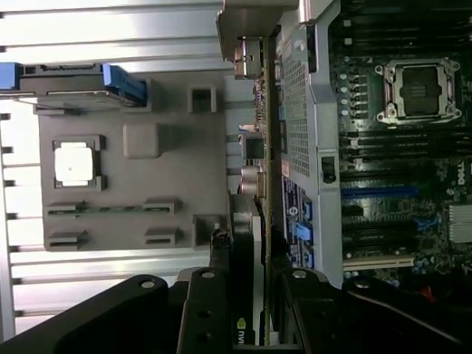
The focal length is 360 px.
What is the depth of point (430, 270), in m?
0.42
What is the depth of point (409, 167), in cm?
41.9
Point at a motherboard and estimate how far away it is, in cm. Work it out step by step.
Position in the image: (426, 84)
Edge pixels: (425, 15), (430, 273)
Span in pixels = √((430 − 425)² + (273 − 15)²) = 258 px
Actual span ≈ 30.5 cm
Depth = focal length × actual span / span in pixels = 360 × 30.5 / 258 = 42.6 cm
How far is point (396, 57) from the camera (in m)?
0.41
